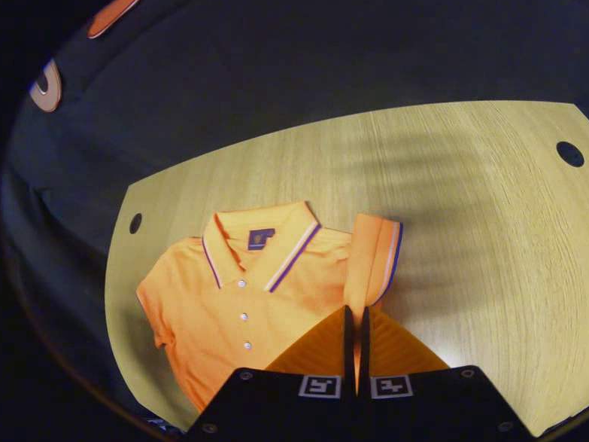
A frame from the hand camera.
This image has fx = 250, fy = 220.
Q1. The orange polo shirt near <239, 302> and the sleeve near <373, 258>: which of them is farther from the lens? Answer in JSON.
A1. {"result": "orange polo shirt"}

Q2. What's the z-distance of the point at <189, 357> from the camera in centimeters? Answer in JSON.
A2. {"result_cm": 27.4}

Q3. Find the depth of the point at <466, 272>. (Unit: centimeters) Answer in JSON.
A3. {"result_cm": 18.5}

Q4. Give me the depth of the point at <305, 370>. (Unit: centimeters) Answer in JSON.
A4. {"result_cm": 8.3}

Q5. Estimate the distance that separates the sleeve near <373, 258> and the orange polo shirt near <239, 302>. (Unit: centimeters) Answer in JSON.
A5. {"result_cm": 18.2}

